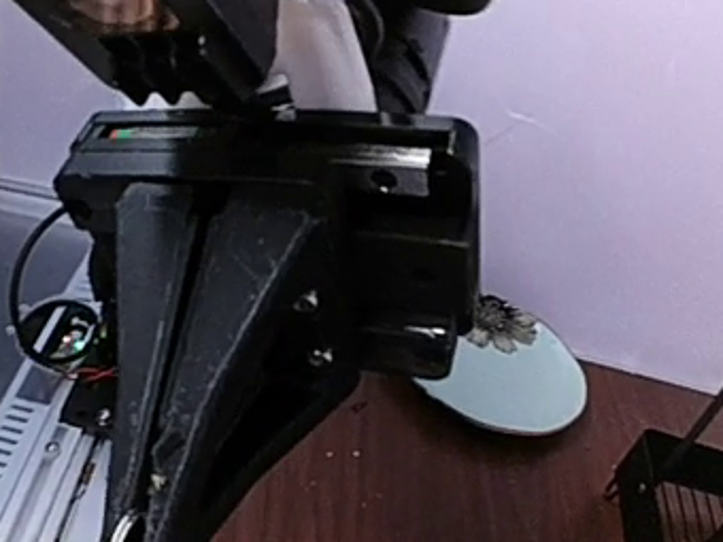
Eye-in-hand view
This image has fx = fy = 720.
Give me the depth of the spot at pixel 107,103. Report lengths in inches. Around 26.8in.
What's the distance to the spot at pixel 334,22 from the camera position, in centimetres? Around 14.1cm.
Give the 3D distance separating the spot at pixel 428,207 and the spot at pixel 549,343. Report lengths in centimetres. Around 59.0cm, point to point.
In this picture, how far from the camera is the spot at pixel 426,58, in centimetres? It's roughly 21.4cm from the lens.
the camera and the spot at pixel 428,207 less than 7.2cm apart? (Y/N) N.
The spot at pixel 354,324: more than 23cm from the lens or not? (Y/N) N.
